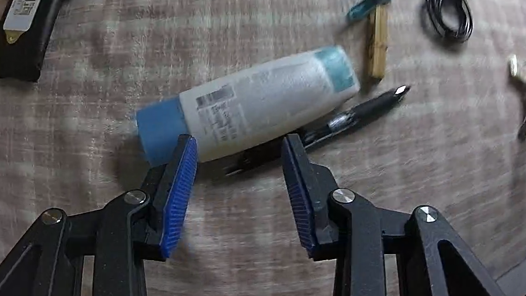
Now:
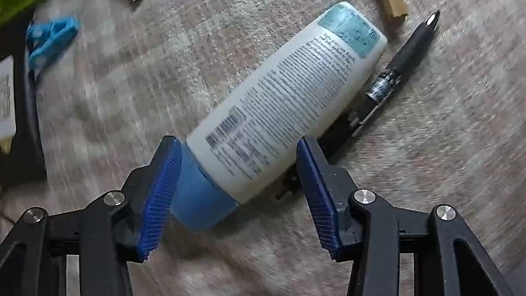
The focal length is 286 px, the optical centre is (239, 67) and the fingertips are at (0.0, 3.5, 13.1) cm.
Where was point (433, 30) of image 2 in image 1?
[398, 99]
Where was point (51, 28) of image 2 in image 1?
out of view
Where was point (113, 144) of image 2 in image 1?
[111, 77]
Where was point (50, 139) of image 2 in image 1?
[55, 50]
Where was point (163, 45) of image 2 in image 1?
[188, 18]
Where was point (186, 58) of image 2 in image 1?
[203, 36]
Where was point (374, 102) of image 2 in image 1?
[330, 130]
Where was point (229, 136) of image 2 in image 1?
[215, 103]
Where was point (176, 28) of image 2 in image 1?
[204, 10]
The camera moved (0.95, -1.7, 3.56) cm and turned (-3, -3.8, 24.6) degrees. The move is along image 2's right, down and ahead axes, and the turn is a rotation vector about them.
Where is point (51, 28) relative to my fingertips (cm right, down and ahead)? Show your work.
Match in image 1: out of view, so can't triangulate
Depth ≈ 18.4 cm
Right of the camera ≈ -14.5 cm
Down from the camera ≈ -3.0 cm
From the fingertips = (right, down, depth) − fingertips = (-14.5, -3.0, 18.4) − (0.0, 3.5, 13.1) = (-14.5, -6.5, 5.3) cm
Would closing now pinch that exact spot? no
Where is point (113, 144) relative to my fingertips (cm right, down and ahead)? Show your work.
Match in image 1: (111, 77)
Lens distortion: too large to triangulate
Depth ≈ 16.7 cm
Right of the camera ≈ -8.2 cm
Down from the camera ≈ 5.0 cm
From the fingertips = (right, down, depth) − fingertips = (-8.2, 5.0, 16.7) − (0.0, 3.5, 13.1) = (-8.2, 1.5, 3.6) cm
Would closing now pinch that exact spot? no
